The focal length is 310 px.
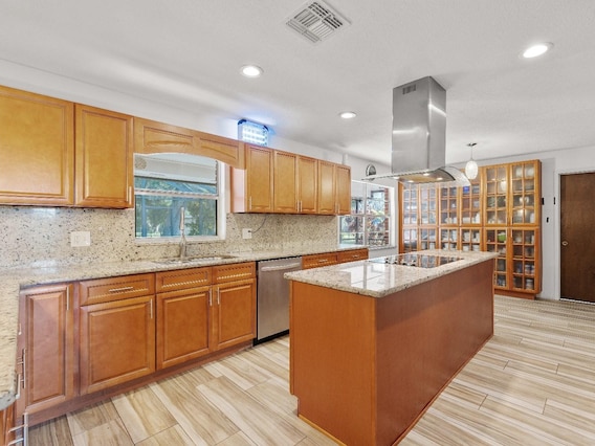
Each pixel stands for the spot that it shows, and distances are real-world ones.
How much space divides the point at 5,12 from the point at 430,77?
2.75 meters

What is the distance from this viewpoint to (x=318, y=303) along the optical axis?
6.07ft

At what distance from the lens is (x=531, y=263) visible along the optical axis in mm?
4816

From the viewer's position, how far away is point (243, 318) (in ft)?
9.68

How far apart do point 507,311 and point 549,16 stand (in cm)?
375

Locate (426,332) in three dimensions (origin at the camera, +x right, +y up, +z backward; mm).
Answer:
(863, -727, -2042)

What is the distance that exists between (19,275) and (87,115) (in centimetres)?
121

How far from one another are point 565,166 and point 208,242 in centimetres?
531

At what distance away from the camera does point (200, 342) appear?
8.70 ft

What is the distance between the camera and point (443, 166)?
2617 millimetres

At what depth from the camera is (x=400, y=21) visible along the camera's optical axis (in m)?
1.78

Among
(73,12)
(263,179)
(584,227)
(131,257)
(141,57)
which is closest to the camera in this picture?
(73,12)

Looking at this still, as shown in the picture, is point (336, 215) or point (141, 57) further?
point (336, 215)

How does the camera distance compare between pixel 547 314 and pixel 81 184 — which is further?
pixel 547 314

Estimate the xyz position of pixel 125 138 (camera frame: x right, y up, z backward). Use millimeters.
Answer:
(-1386, 682, -2582)

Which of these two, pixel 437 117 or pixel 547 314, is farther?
pixel 547 314

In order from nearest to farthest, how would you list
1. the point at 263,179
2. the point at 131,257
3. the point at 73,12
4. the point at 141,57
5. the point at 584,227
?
the point at 73,12
the point at 141,57
the point at 131,257
the point at 263,179
the point at 584,227

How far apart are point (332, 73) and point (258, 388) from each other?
246cm

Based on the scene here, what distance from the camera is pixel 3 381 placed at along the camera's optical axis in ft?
2.34

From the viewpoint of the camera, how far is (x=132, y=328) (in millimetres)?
2308

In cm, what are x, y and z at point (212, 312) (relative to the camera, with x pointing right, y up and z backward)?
(-73, -77, -273)

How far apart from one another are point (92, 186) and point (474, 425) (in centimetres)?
309

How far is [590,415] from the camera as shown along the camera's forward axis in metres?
1.92
